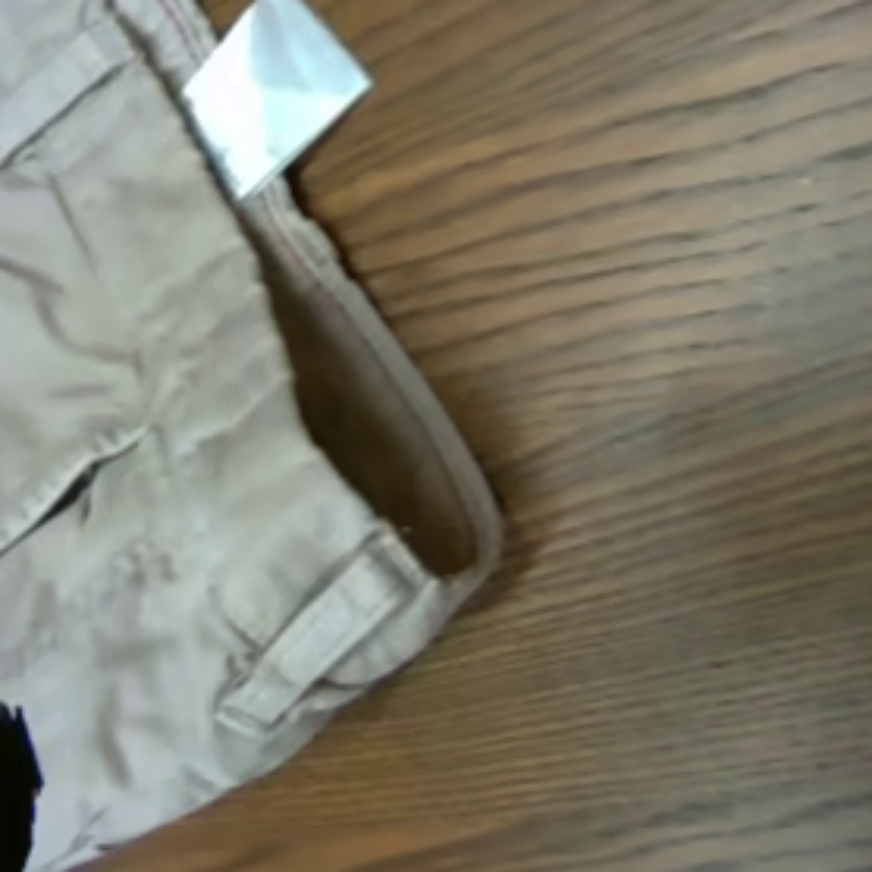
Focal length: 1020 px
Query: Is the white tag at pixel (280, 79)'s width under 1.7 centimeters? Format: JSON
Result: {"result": false}
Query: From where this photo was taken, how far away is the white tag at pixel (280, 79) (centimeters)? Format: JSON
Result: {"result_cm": 25.3}
